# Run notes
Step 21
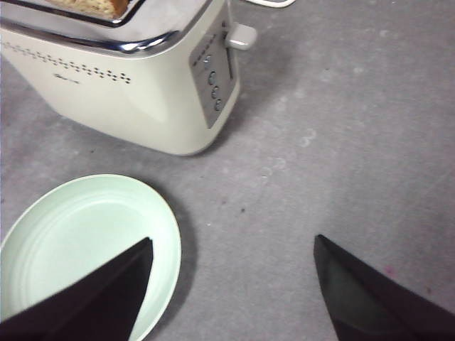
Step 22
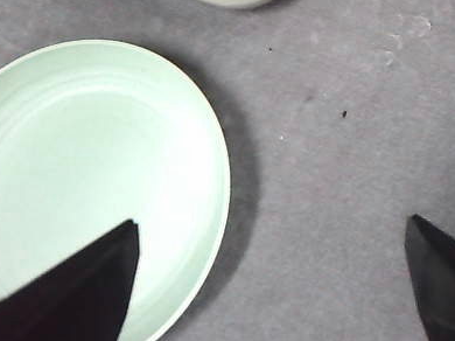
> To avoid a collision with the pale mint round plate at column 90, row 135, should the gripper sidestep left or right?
Right.
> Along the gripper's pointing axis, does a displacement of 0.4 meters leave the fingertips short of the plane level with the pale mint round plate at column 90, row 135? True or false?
False.
